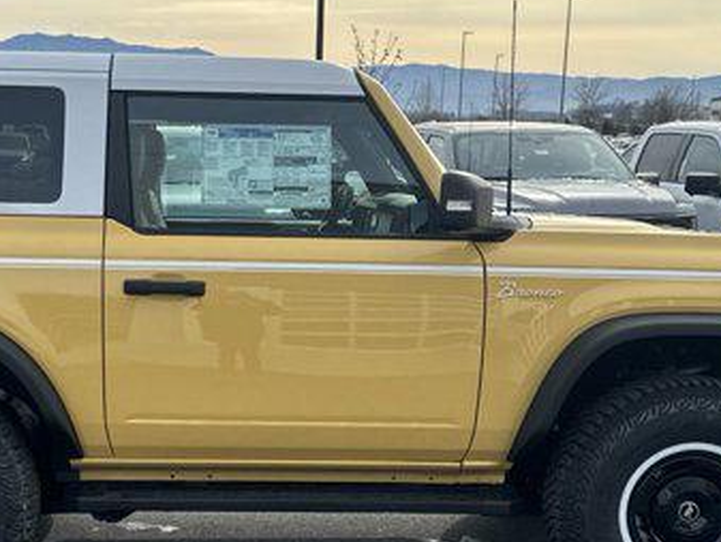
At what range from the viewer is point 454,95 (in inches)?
1938

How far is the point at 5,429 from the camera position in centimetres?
437

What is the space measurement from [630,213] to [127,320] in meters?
7.08

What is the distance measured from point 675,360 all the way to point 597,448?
574 millimetres

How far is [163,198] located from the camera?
4434 mm

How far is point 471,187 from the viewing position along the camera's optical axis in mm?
4354

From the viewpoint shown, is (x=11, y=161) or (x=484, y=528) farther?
(x=484, y=528)

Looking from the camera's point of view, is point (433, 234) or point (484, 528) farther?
point (484, 528)

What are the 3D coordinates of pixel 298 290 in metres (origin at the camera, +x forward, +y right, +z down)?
(4.35, -0.20, 0.06)

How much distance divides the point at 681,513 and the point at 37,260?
92.5 inches

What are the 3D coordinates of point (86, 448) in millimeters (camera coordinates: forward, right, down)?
(4406, -931, 603)

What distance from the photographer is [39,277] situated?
13.9 feet

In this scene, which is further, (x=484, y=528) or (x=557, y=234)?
(x=484, y=528)

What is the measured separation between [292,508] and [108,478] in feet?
2.14

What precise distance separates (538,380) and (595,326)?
0.86ft

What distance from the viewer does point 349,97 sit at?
458 cm

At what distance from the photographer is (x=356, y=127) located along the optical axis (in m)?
4.58

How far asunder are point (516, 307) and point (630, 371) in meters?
0.62

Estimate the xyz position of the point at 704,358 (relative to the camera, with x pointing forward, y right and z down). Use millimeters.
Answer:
(4908, 1244, 321)

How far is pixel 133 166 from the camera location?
4.43 m

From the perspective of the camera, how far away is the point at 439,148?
1236 cm
